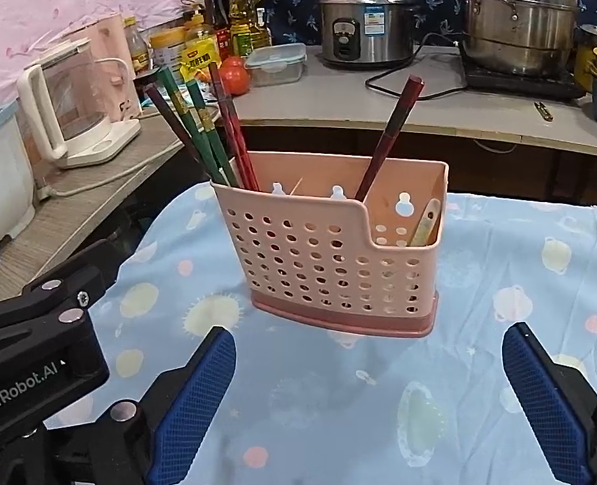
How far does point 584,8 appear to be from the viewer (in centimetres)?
68.8

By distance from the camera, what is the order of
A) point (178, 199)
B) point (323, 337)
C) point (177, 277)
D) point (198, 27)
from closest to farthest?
point (323, 337) < point (177, 277) < point (178, 199) < point (198, 27)

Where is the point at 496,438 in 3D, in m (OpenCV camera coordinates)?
(0.144, 0.153, 0.237)

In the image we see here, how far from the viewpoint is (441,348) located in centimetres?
31.2

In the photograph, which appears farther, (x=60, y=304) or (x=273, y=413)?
(x=273, y=413)

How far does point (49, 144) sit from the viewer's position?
54.8 cm

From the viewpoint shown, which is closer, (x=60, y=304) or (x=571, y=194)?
(x=60, y=304)

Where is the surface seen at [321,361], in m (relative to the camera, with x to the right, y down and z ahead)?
(0.018, 0.106, 0.330)

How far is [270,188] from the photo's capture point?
0.361m

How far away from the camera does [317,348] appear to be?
13.43 inches

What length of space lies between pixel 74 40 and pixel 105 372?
0.799m

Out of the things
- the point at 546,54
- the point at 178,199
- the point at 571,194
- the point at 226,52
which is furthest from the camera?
the point at 226,52

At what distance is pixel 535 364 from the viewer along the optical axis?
0.082 m

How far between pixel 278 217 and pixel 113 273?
0.547 feet

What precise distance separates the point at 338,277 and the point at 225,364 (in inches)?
8.18

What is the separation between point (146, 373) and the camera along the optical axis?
1.134 ft

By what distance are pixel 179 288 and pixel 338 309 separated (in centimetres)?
19.8

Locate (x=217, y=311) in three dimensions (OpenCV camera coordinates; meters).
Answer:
(-0.087, 0.072, 0.396)

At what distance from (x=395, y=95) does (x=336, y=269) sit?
552 millimetres

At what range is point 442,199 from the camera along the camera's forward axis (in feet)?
0.913

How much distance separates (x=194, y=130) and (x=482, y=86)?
68.1cm

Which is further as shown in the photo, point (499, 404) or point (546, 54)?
point (546, 54)

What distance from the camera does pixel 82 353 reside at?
0.277 feet
